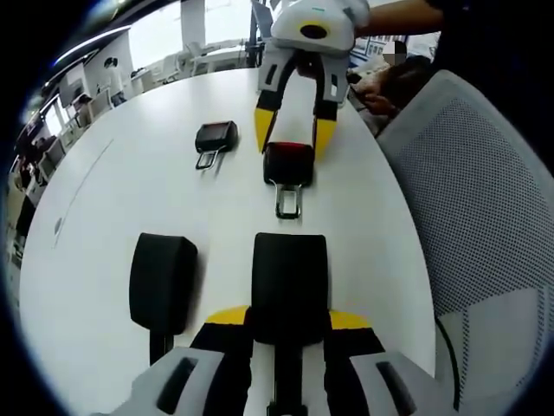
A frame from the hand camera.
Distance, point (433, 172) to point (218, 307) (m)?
Roughly 0.281 meters.
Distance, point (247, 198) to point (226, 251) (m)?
Roughly 0.057 meters.
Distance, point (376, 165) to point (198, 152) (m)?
Roughly 0.234 meters.
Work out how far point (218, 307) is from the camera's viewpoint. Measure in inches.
Roughly 4.9 inches.
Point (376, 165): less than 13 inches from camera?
yep
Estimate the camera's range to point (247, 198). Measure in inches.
Its depth is about 6.9 inches.
